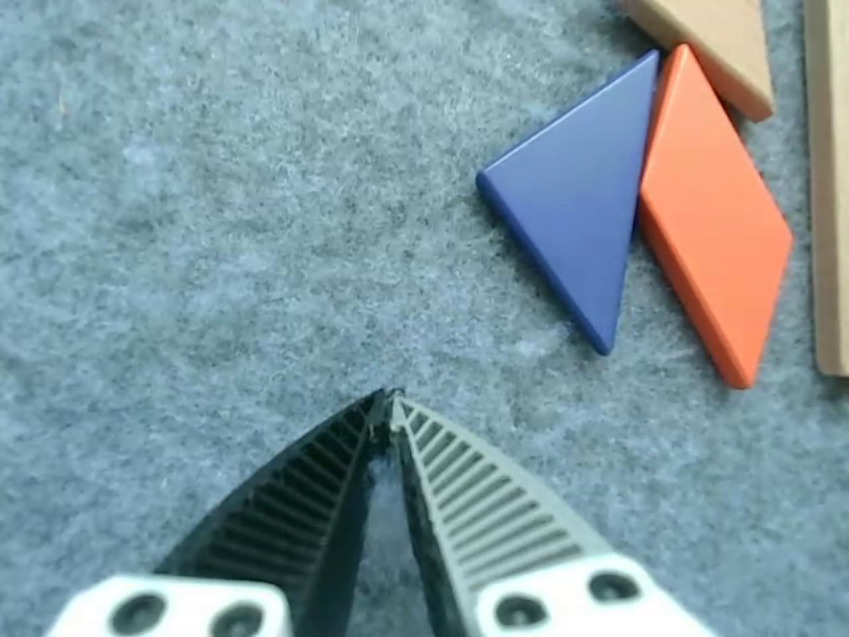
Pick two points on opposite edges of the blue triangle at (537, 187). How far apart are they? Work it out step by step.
Actual span ≈ 3.4 cm
Opposite edges: (478, 177), (639, 204)
Span in the image = √((639 - 478)² + (204 - 177)²) = 163 px
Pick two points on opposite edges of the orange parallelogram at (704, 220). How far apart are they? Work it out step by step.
Actual span ≈ 2.7 cm
Opposite edges: (652, 250), (765, 188)
Span in the image = √((765 - 652)² + (250 - 188)²) = 129 px
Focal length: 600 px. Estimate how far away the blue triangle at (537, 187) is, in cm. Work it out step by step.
Depth = focal length × actual span / span in the image = 600 × 3.4 / 163 = 12.5 cm
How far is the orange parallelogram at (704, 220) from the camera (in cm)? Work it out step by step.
Depth = focal length × actual span / span in the image = 600 × 2.7 / 129 = 12.6 cm
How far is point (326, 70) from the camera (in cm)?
13.3
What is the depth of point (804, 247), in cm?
13.6
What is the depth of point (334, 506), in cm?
9.5
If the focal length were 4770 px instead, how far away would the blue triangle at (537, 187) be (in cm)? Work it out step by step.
Depth = focal length × actual span / span in the image = 4770 × 3.4 / 163 = 99.5 cm
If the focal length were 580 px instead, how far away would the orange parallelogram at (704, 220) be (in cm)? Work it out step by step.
Depth = focal length × actual span / span in the image = 580 × 2.7 / 129 = 12.1 cm
